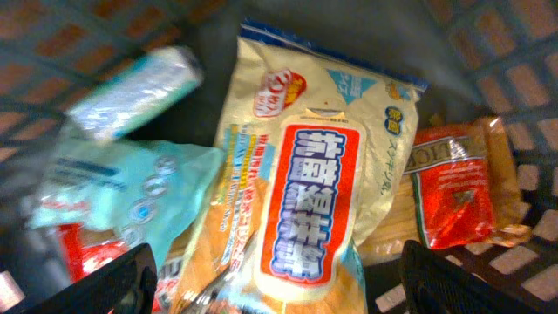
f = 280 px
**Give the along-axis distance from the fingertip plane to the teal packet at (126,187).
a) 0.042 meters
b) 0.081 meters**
b

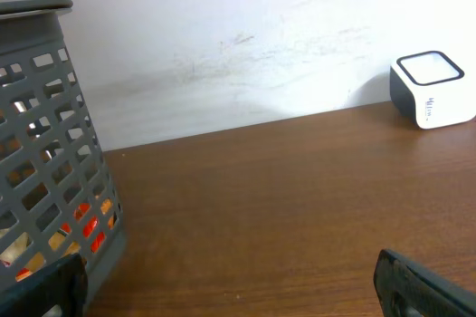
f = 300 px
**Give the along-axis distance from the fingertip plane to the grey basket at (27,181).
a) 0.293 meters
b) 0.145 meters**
b

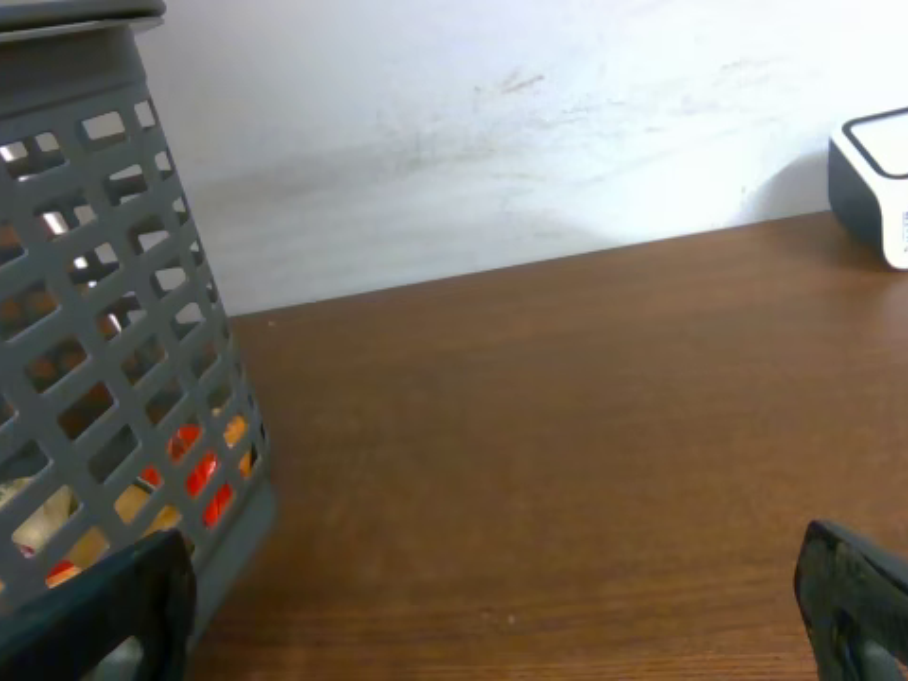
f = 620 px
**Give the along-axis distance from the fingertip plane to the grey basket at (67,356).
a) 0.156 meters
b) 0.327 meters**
a

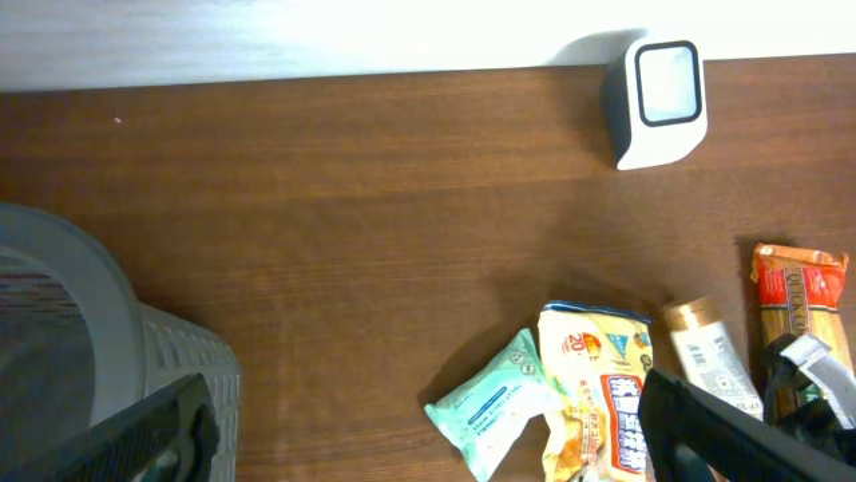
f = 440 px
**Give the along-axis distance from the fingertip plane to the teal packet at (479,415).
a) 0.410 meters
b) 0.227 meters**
b

